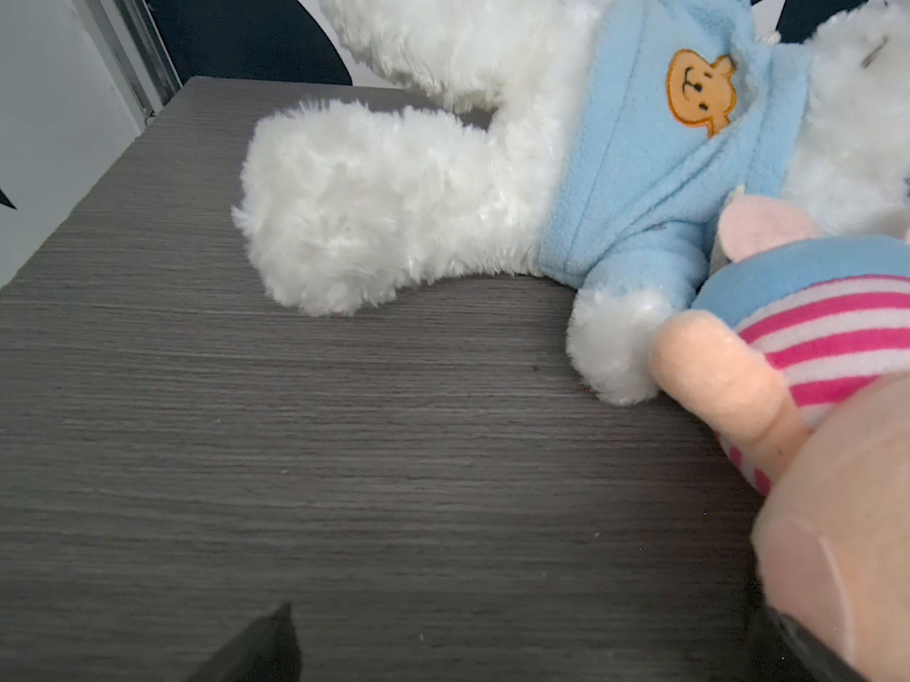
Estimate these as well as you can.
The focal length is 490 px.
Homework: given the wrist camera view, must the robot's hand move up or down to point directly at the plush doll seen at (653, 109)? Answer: Up.
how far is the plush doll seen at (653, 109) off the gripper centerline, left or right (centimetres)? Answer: 5.0cm to the right.
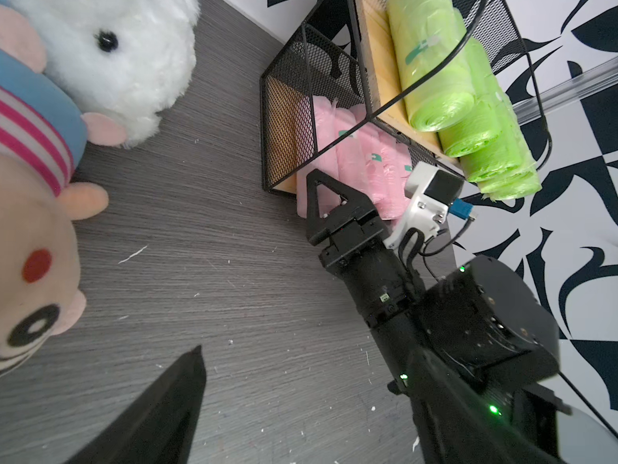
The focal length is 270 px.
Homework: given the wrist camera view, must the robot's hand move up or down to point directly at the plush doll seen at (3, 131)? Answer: Up.
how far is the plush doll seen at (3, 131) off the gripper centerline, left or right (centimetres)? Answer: 14.8cm to the left.
